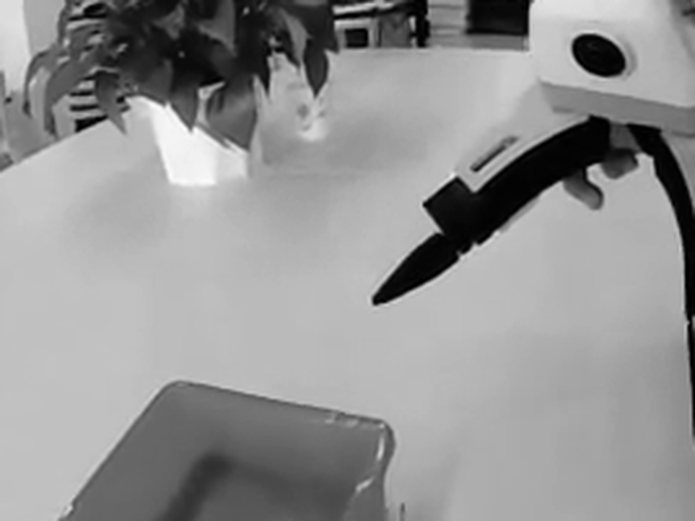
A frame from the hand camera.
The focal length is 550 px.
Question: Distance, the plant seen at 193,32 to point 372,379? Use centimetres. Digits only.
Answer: 40.7

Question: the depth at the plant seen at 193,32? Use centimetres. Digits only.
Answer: 52.4

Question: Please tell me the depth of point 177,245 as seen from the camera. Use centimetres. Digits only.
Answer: 53.4

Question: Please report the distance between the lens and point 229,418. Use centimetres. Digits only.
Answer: 26.1

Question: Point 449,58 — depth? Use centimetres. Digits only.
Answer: 145.7

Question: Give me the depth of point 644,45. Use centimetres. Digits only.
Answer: 16.4

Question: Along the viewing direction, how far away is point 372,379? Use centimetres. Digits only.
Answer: 33.3

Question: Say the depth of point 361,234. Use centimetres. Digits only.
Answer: 51.2

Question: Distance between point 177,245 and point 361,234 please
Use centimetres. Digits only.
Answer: 18.6

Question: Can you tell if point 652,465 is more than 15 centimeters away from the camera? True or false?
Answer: true

